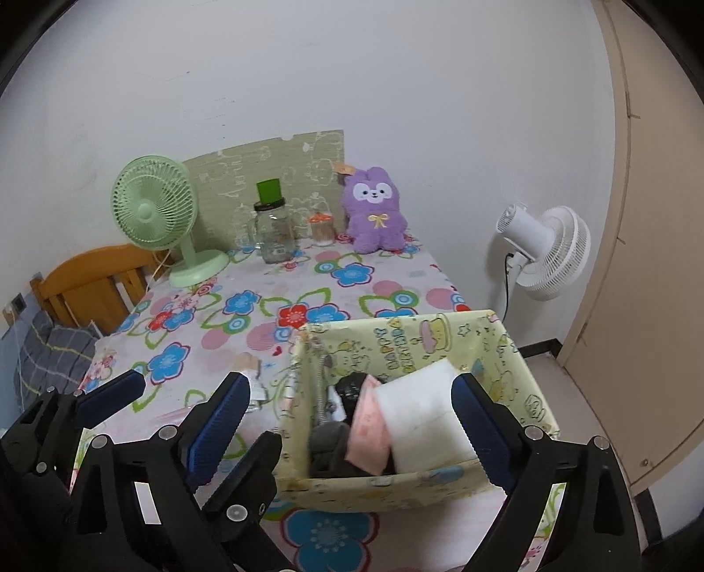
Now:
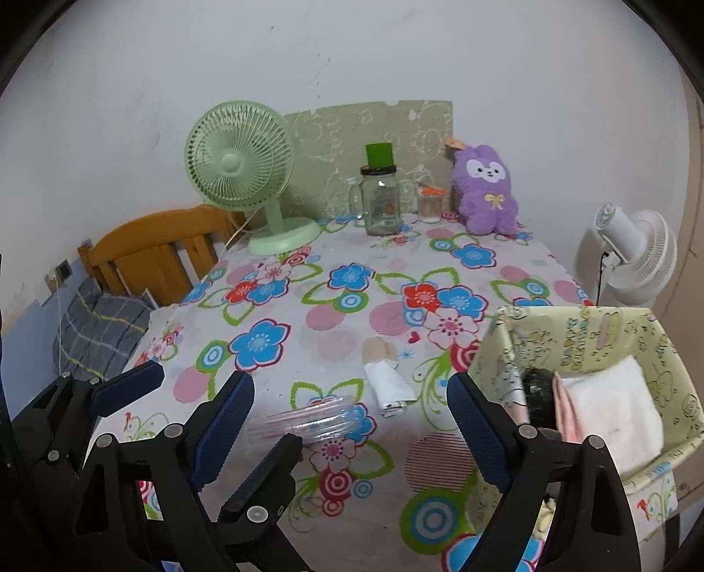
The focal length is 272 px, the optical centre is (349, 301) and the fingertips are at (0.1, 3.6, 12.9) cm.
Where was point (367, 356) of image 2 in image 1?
[236, 367]
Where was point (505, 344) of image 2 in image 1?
[293, 353]
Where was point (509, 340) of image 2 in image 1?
[302, 351]
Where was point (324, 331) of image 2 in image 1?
[213, 349]
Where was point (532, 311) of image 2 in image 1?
[333, 325]
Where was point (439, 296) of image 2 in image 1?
[308, 314]
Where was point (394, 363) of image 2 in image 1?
[255, 372]
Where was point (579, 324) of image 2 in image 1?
[391, 333]
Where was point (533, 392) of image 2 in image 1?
[348, 393]
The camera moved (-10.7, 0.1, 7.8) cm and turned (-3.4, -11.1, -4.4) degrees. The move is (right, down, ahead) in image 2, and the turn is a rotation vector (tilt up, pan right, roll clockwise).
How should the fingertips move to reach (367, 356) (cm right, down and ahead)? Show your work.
Same point in image 1: (236, 367)
Lens distortion: too large to triangulate
Depth by eye ~ 27.8 cm
Right of the camera = (x - centre x) * depth / focal length = (367 - 349) * 27.8 / 272 = 1.8 cm
Down from the camera = (y - centre y) * depth / focal length = (356 - 301) * 27.8 / 272 = 5.6 cm
From the fingertips = (right, down, depth) - fingertips = (1.8, 5.6, 27.8) - (0.1, 3.6, 12.9) = (1.7, 2.0, 14.9) cm
Is that point where the fingertips would close? no
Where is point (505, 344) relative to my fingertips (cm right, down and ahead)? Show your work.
Same point in image 1: (293, 353)
Lens distortion: too large to triangulate
Depth by eye ~ 15.4 cm
Right of the camera ~ 10.1 cm
Down from the camera ~ 2.8 cm
From the fingertips = (right, down, depth) - fingertips = (10.1, 2.8, 15.4) - (0.1, 3.6, 12.9) = (10.0, -0.8, 2.5) cm
Is that point where the fingertips would close? no
